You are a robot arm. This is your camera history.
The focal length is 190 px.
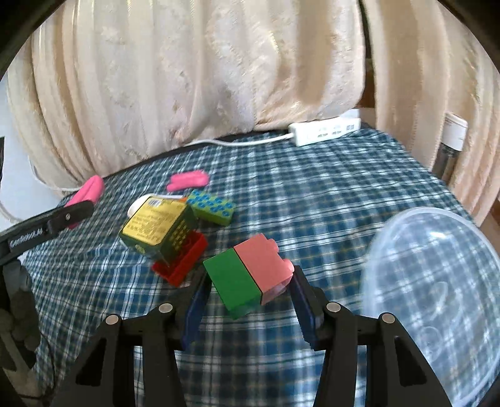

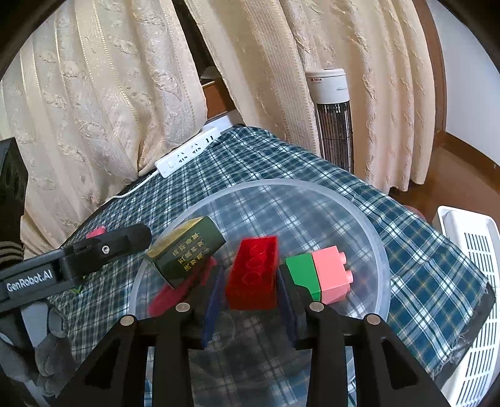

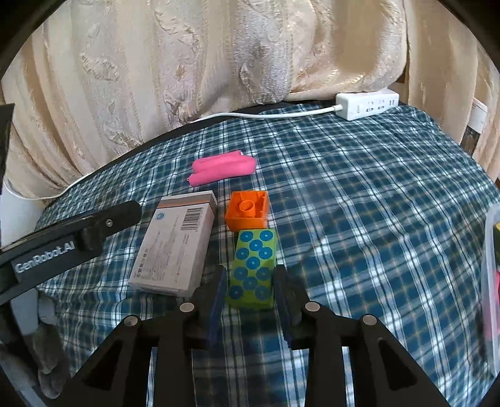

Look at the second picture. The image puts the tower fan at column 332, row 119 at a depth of 47.1 cm.
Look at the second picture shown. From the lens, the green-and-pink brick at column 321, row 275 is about 11.7 cm away.
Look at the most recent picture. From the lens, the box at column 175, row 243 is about 15.1 cm away.
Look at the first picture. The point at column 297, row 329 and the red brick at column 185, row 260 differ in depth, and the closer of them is the point at column 297, row 329.
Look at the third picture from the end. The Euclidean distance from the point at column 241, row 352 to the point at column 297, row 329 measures 5.1 cm.
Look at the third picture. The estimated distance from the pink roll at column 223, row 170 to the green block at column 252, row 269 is 12.2 cm.
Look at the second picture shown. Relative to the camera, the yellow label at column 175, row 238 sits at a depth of 14.8 cm.
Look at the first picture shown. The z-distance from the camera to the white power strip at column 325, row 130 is 36.3 cm.
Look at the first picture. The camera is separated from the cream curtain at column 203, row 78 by 31.2 cm.
